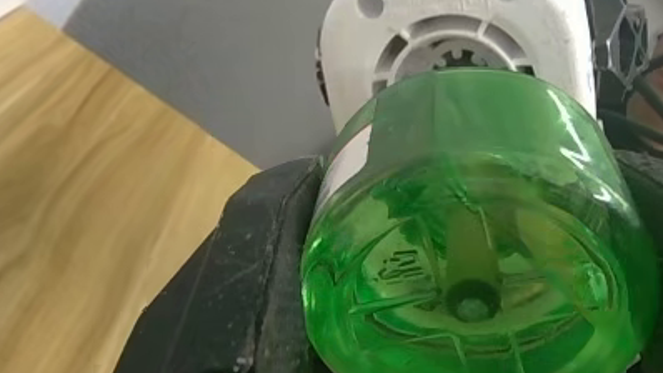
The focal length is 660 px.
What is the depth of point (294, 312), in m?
0.077
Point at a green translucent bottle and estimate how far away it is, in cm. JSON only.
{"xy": [482, 265], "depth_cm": 7.9}
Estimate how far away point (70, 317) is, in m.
0.381
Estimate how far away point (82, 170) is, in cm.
47.2
